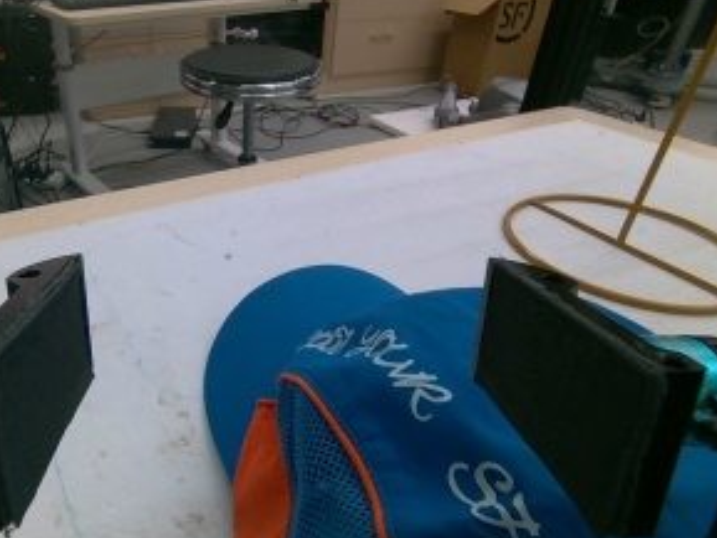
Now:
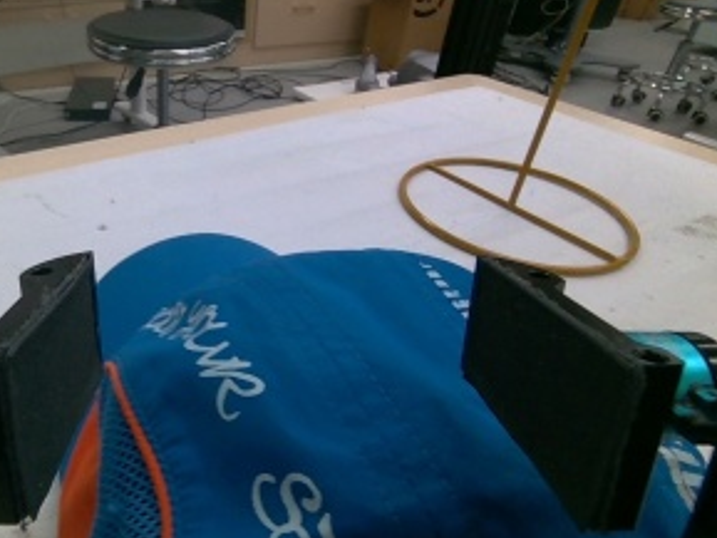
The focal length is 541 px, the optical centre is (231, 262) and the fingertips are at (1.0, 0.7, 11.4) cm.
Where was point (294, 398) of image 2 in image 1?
[477, 405]
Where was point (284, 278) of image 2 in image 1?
[450, 310]
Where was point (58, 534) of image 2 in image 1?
[233, 519]
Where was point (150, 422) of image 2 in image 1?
[347, 422]
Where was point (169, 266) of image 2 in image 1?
[305, 294]
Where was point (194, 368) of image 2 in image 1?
[387, 379]
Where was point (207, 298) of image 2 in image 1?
[379, 324]
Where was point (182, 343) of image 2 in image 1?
[369, 359]
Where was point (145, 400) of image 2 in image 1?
[341, 404]
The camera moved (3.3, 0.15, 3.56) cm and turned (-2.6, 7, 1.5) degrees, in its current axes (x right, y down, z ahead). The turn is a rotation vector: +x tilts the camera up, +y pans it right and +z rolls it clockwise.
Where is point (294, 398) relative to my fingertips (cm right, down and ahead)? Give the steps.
In image 1: (477, 405)
Lens distortion: small
Corrected for the turn = (477, 405) rotated by (2.6, -7, -1.5) degrees = (402, 368)
Parallax in x = 402 - 294 = 108 px
Pixels from centre = 402 - 231 = 171 px
Depth = (focal length × move right - pixels from centre × move ahead) / parallax = (541 × 3.3 - 171 × 3.56) / 108 = (1785.3 - 608.76) / 108 = 1176.54 / 108 = 10.9 cm
Right of the camera = (x - centre x) × depth / focal length = (294 - 231) × 10.9 / 541 = 1.3 cm
Down from the camera = (y - centre y) × depth / focal length = (398 - 262) × 10.9 / 541 = 2.7 cm
Offset = (right, down, depth) - fingertips = (1.3, 2.7, 10.9) - (1.0, 0.7, 11.4) = (0.3, 2.0, -0.5) cm
Would the fingertips close on that exact spot? maybe
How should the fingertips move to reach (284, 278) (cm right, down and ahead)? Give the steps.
In image 1: (450, 310)
Lens distortion: small
Corrected for the turn = (450, 310) rotated by (2.6, -7, -1.5) degrees = (377, 279)
Parallax in x = 377 - 284 = 93 px
Pixels from centre = 377 - 231 = 146 px
Depth = (focal length × move right - pixels from centre × move ahead) / parallax = (541 × 3.3 - 146 × 3.56) / 93 = (1785.3 - 519.76) / 93 = 1265.54 / 93 = 13.6 cm
Right of the camera = (x - centre x) × depth / focal length = (284 - 231) × 13.6 / 541 = 1.3 cm
Down from the camera = (y - centre y) × depth / focal length = (278 - 262) × 13.6 / 541 = 0.4 cm
Offset = (right, down, depth) - fingertips = (1.3, 0.4, 13.6) - (1.0, 0.7, 11.4) = (0.3, -0.3, 2.2) cm
Would the fingertips close on that exact spot? no
